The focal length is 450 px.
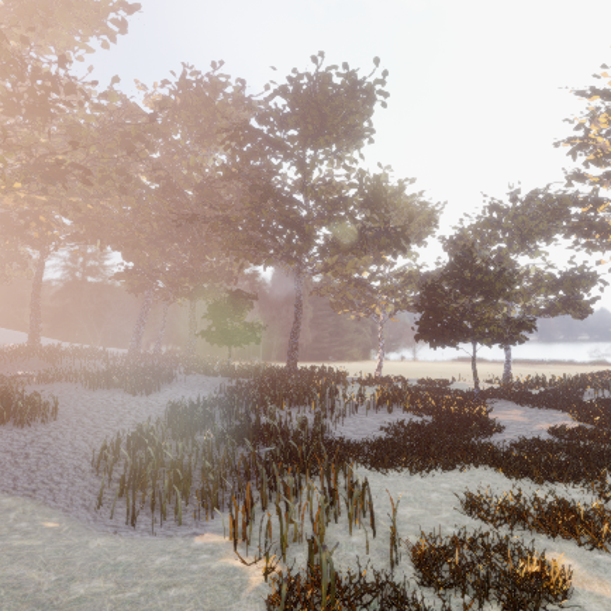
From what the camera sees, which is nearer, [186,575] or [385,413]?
[186,575]

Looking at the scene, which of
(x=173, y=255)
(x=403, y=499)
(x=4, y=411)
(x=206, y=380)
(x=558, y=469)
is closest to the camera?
(x=403, y=499)

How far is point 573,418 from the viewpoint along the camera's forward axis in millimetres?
22582

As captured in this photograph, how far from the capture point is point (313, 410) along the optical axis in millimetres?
25279

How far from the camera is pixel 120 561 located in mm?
9807

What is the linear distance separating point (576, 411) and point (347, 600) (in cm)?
2149

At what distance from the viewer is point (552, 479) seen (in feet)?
46.1

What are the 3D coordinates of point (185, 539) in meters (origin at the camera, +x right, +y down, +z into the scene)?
(-2.67, 5.15, 10.85)

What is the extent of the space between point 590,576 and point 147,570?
27.1 ft

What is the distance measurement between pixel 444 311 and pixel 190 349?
40.3m

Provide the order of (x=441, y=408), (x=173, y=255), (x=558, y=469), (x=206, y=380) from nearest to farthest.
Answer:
(x=558, y=469) → (x=441, y=408) → (x=206, y=380) → (x=173, y=255)

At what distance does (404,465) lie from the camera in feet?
49.9

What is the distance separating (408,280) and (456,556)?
40438 mm

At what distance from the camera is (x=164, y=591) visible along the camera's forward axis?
846 centimetres

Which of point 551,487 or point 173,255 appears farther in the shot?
point 173,255

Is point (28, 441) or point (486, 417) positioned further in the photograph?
point (486, 417)

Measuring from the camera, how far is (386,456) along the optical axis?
1539 cm

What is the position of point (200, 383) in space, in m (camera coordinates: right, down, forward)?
(-8.29, 5.98, 37.12)

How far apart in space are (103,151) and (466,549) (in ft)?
117

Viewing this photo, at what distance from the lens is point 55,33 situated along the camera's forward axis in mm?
34523

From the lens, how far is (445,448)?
53.5 feet

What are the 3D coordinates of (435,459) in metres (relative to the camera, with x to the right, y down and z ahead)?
(4.26, 4.90, 15.22)

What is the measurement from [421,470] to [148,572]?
28.7 feet
